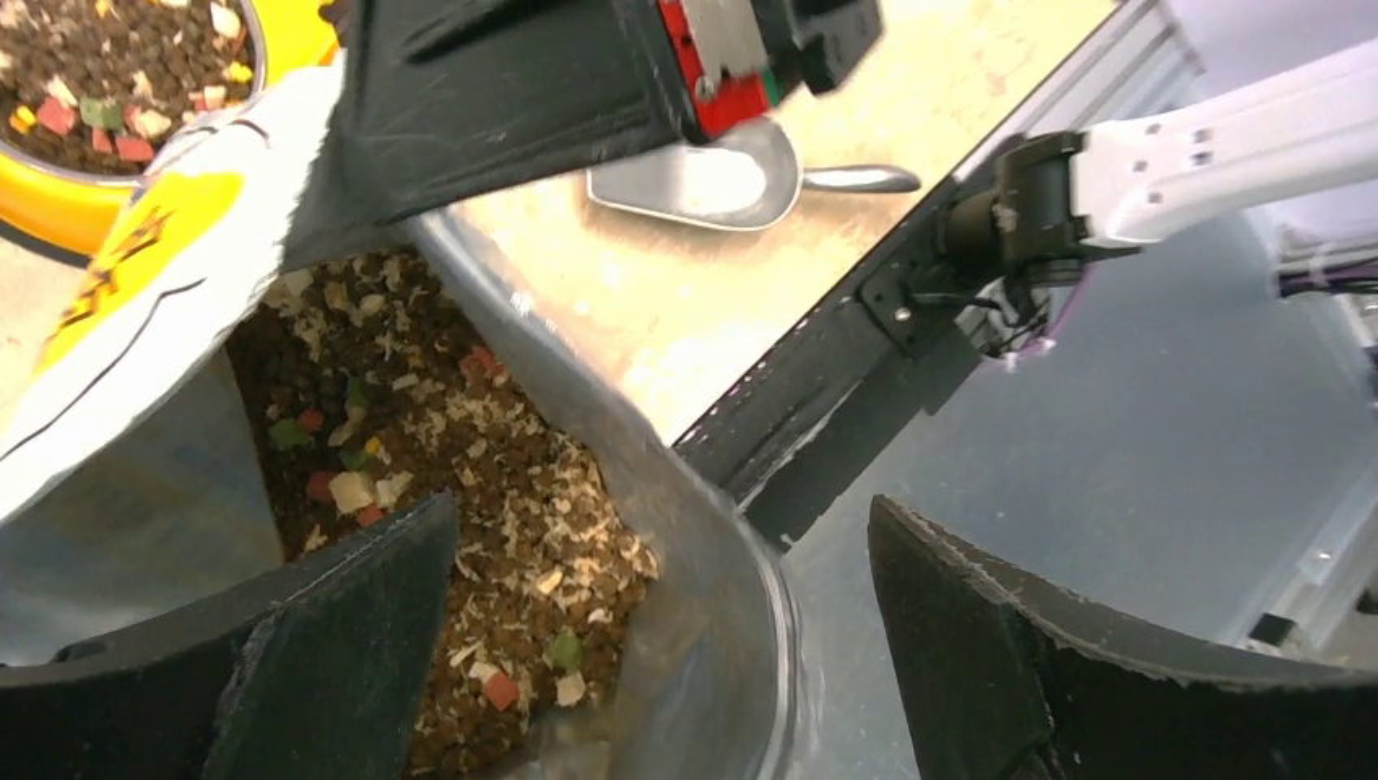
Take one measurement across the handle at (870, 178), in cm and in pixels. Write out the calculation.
Actual size ≈ 8.1 cm
Edges: (803, 178), (918, 178)
Apparent size = 918 - 803 = 115 px
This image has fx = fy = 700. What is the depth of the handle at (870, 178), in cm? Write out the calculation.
Distance = focal length * actual size / apparent size = 700 * 8.1 / 115 = 49.3 cm
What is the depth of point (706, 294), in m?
0.480
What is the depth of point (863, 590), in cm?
51.2
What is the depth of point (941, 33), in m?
0.534
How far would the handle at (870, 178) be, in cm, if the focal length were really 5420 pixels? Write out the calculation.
Distance = focal length * actual size / apparent size = 5420 * 8.1 / 115 = 381.8 cm
